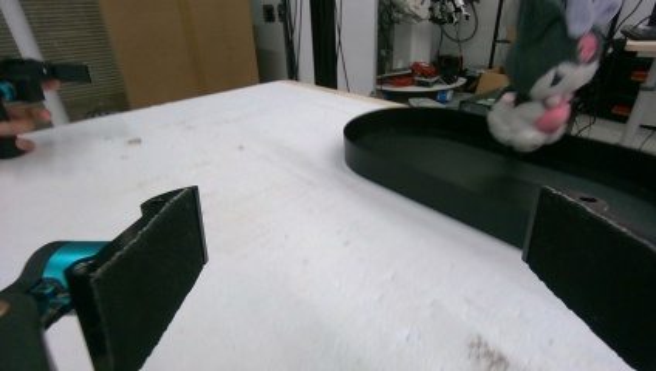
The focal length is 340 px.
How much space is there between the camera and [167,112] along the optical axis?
0.570m

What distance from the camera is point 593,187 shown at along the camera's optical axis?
0.282 meters

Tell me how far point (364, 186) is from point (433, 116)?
158mm

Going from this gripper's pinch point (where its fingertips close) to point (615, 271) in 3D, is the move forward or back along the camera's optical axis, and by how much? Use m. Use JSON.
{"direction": "back", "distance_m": 0.046}

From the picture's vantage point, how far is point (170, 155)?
1.299ft

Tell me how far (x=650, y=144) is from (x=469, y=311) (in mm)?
2290

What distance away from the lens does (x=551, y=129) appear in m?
0.282

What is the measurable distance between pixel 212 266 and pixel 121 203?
142 mm

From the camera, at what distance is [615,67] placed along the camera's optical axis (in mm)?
2096

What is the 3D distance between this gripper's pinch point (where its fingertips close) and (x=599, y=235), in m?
0.064

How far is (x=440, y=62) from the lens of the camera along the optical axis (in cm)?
312.9

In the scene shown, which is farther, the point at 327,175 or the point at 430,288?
the point at 327,175

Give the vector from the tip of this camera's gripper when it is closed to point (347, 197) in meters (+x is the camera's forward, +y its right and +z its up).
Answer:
(0.177, 0.008, -0.004)

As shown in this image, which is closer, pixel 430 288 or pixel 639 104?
pixel 430 288

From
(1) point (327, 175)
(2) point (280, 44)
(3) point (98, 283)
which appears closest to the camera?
(3) point (98, 283)

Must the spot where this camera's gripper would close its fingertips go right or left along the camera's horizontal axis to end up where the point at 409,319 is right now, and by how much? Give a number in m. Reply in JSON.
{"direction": "right", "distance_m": 0.034}

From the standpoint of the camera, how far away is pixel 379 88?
9.316 feet

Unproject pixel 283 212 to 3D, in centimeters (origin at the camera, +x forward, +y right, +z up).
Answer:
(27.3, -3.5, -2.2)

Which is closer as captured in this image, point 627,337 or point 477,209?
point 627,337

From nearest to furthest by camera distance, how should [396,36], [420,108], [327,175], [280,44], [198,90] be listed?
[327,175], [420,108], [198,90], [280,44], [396,36]

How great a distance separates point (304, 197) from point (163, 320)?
22.4cm

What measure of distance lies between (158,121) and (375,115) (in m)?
0.344

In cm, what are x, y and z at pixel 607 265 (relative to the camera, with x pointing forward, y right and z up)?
(6.8, 5.7, -1.6)

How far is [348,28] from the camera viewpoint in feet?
7.856

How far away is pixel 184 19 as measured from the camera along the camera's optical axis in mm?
1544

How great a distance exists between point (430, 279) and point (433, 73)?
299.7cm

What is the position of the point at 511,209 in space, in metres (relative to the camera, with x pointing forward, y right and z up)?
(0.213, 0.117, -0.016)
